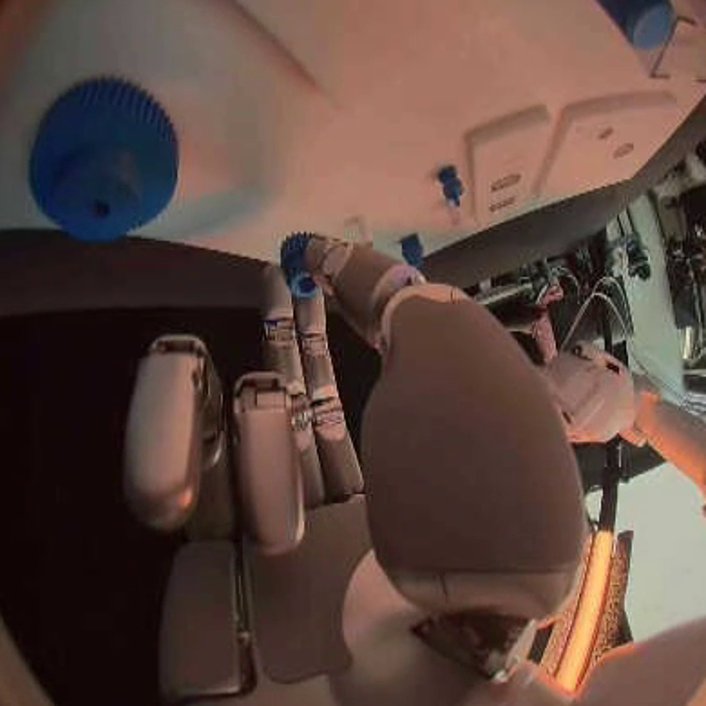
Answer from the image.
Quick one: how much further out is pixel 187,294 than pixel 525,142?
Answer: 3.5 in
Quick one: how much further out is pixel 515,290 than pixel 241,203?
Answer: 46.8 in
Need depth of pixel 274,178 from the camera.
Answer: 4.4 in
How far is pixel 368,176 from where the picture was taken?
Answer: 5.3 in
Depth of pixel 259,256 from the viewer?
Answer: 7.1 in
Work out how far pixel 274,178 is from pixel 368,176.
Answer: 2.2 in
